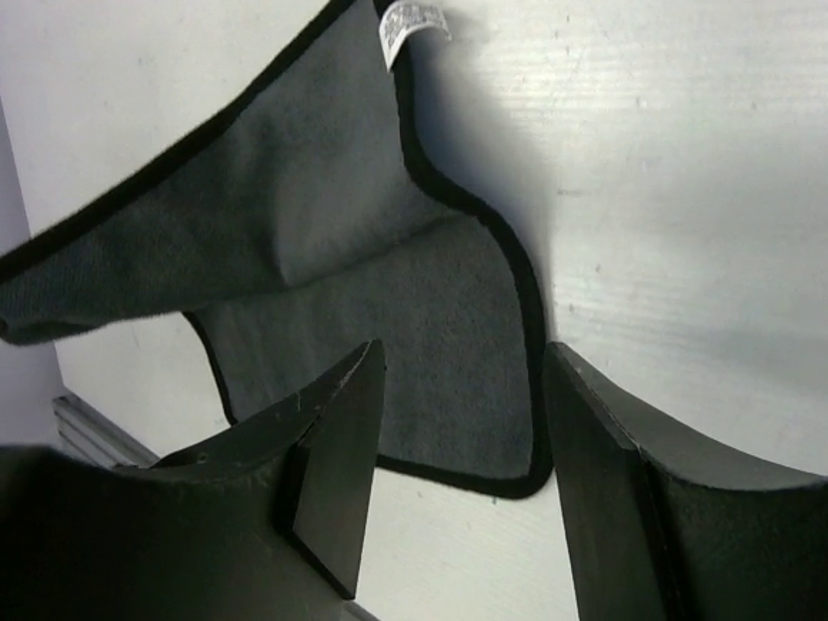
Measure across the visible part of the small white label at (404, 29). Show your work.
Real size ≈ 2.6 cm
Edge pixels: (381, 41), (440, 11)
Apparent size = √((440 − 381)² + (41 − 11)²) = 66 px
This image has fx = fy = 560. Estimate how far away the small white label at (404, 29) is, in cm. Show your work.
Distance from the camera = focal length × real size / apparent size = 560 × 2.6 / 66 = 22.1 cm
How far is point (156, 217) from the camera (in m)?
0.274
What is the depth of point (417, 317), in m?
0.265
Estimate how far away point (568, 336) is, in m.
0.220
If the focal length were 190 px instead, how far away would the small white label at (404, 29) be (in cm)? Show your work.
Distance from the camera = focal length × real size / apparent size = 190 × 2.6 / 66 = 7.5 cm
